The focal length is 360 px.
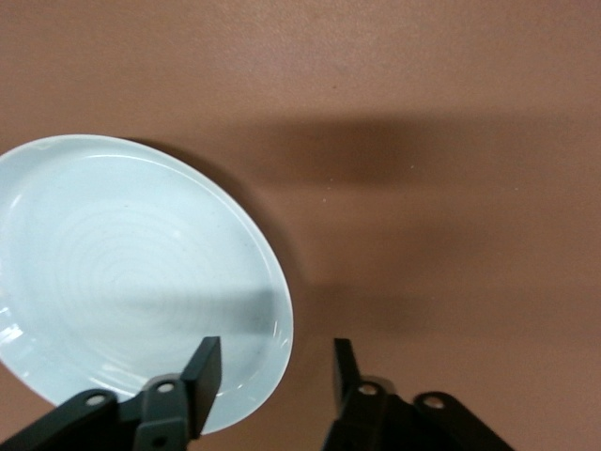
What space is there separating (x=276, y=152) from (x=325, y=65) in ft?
0.14

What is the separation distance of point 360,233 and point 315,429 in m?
0.14

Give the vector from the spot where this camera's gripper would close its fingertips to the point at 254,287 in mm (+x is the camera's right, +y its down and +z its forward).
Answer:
(-16, -26, 35)

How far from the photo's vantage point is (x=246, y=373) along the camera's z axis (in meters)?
0.22

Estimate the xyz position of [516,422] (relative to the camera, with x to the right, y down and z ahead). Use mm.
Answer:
(128, 117, 216)

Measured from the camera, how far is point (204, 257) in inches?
7.72

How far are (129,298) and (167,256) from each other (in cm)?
4.0

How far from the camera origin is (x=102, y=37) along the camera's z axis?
162mm

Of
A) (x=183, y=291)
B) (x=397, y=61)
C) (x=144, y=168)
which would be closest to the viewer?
(x=397, y=61)

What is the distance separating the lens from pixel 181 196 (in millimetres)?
185

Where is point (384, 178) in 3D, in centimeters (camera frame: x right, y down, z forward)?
(3.9, -2.3, 17.2)

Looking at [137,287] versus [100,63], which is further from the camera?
[137,287]

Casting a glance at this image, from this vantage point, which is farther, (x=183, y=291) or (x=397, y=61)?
(x=183, y=291)

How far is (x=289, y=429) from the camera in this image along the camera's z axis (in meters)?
0.24

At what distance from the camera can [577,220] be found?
0.17 meters

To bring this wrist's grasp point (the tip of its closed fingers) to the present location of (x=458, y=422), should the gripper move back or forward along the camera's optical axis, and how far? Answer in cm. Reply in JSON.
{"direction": "back", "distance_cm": 6.5}

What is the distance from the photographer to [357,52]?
6.03 inches

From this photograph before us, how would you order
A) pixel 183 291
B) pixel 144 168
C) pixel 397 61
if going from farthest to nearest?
pixel 183 291 > pixel 144 168 > pixel 397 61

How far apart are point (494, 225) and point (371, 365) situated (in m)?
0.10

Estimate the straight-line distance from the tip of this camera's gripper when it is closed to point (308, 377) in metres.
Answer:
0.07

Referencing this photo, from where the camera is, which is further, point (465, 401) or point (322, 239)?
point (465, 401)

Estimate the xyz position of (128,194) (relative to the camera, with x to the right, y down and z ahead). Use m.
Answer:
(-0.091, -0.017, 0.188)

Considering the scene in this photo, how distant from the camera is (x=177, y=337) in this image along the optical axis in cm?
21.8

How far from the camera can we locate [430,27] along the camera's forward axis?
5.79 inches

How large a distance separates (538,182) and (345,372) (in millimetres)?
123

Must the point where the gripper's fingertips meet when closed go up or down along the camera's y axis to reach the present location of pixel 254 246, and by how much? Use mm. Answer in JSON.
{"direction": "up", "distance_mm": 50}

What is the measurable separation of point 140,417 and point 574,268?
19.9 cm
